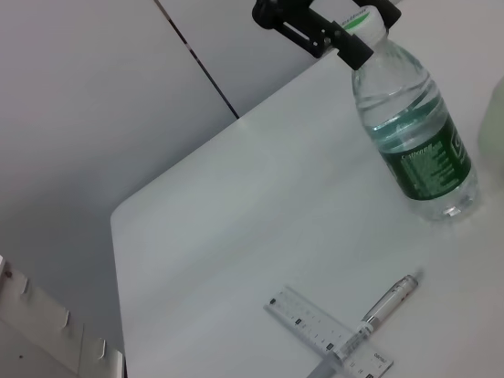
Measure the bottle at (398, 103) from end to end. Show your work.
Real size: about 17.1 cm
Endpoints: (354, 15), (454, 215)
Size in the image = sqrt((454 - 354)^2 + (215 - 15)^2) = 224 px
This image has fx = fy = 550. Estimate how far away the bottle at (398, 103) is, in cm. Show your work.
Depth = focal length * real size / size in the image = 550 * 17.1 / 224 = 42.0 cm
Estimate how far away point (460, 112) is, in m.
0.55
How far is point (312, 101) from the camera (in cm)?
74.4
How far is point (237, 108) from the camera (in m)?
0.85
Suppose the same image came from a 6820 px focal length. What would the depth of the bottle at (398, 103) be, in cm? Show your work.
Depth = focal length * real size / size in the image = 6820 * 17.1 / 224 = 520.6 cm
